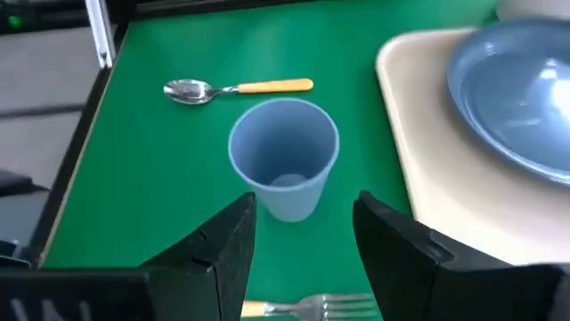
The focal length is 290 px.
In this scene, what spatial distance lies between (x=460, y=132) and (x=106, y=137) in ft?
1.428

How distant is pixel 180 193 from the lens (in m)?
0.321

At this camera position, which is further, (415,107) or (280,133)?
(415,107)

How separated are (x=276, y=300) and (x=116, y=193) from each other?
0.217 meters

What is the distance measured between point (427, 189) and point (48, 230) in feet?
1.337

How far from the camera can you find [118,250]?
0.961 ft

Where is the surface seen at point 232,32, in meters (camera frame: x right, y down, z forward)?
(-0.083, -0.208, 0.463)

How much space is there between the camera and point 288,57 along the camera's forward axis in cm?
41.9

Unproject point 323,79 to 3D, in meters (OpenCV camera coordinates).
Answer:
(0.053, -0.111, 0.389)

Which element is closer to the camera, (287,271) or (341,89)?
(287,271)

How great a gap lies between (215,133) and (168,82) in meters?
0.128

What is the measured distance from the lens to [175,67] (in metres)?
0.432

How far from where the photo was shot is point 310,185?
191 mm

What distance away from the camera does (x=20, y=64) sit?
1.566 ft

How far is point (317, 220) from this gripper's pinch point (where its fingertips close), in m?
0.187

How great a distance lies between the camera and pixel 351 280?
259mm

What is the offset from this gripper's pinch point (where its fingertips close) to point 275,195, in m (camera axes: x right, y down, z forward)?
(-0.017, 0.005, 0.094)

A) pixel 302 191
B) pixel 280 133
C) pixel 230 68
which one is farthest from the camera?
pixel 230 68

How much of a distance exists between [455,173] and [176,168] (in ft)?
1.011

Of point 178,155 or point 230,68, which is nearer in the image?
point 178,155

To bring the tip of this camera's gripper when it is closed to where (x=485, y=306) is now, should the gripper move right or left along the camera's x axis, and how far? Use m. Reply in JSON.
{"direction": "right", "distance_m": 0.022}

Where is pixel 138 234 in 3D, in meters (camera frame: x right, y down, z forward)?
(-0.152, 0.076, 0.300)

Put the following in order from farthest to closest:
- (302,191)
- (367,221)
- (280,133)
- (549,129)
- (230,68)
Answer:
(230,68)
(549,129)
(280,133)
(302,191)
(367,221)

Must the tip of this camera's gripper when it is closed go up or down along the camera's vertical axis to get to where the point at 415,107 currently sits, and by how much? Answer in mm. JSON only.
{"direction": "up", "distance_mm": 84}

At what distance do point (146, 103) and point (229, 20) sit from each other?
203 mm

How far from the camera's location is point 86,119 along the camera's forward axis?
0.394m

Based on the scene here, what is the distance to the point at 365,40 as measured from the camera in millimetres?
422
